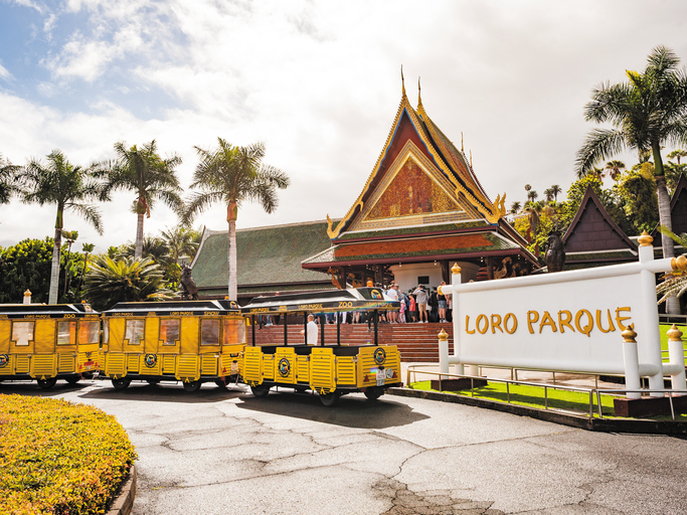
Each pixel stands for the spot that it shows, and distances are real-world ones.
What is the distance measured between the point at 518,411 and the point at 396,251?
53.9ft

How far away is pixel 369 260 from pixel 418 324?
6.29 meters

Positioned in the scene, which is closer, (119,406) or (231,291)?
(119,406)

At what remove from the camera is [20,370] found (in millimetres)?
15243

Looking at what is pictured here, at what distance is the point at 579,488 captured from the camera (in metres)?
5.39

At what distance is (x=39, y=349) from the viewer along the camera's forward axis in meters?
15.3

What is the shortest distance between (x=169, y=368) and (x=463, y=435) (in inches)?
362

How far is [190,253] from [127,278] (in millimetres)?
33311

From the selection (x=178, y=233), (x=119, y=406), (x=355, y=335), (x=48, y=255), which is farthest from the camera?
(x=178, y=233)

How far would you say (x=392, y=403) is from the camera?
11239 mm

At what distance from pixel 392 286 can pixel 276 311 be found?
10010mm

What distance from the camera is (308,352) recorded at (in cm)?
1232

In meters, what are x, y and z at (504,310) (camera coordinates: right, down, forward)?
(3.57, 1.17, 11.14)

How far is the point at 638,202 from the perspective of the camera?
39342 mm

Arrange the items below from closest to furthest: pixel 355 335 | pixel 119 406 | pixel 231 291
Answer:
1. pixel 119 406
2. pixel 355 335
3. pixel 231 291

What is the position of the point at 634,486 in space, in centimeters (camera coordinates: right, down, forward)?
(313, 246, 537)

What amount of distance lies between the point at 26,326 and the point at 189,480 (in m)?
12.2

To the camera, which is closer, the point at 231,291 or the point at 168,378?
the point at 168,378

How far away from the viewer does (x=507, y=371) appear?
14.9 meters

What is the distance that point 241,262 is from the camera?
37.7 m

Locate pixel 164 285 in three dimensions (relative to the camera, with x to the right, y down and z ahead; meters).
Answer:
(-11.87, 1.83, 33.77)

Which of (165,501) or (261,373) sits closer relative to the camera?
(165,501)

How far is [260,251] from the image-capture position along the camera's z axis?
38.1 meters
